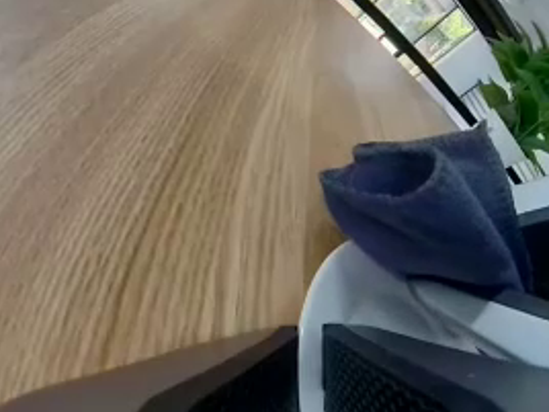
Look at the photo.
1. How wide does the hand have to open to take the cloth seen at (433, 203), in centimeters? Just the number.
6.7
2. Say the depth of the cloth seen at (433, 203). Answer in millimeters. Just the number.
90
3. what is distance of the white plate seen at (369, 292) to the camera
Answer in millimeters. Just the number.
142
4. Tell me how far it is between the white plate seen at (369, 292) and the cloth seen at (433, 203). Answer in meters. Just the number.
0.070
